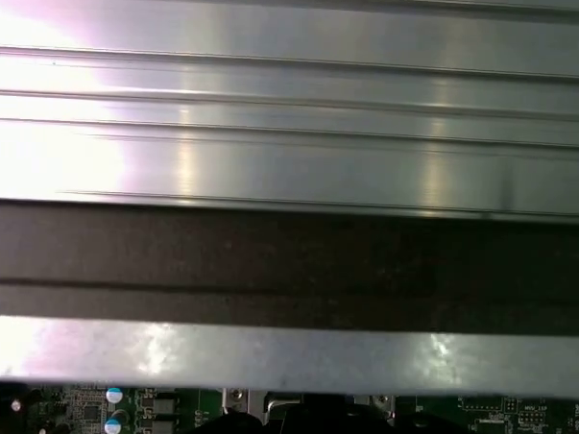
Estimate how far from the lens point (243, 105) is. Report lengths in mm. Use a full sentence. Point (243, 105) has a depth from the camera of 218 millimetres.
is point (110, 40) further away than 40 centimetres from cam no
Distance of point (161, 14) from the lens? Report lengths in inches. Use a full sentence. In camera coordinates, point (161, 14) has a depth of 8.6 inches.
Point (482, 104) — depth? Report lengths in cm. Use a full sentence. The estimated depth of point (482, 104) from the camera is 21.9 centimetres.
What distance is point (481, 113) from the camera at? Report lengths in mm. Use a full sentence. Point (481, 113) sits 219 millimetres from the camera.
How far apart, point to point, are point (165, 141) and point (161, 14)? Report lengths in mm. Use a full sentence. Measured in 3D, the distance from point (165, 141) to point (161, 14) is 73 millimetres.
